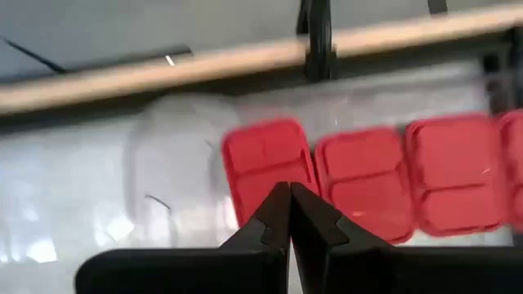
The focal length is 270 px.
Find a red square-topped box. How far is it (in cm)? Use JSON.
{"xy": [265, 151], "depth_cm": 14.9}
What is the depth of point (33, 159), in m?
0.24
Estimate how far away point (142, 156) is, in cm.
23.9
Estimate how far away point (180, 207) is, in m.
0.24
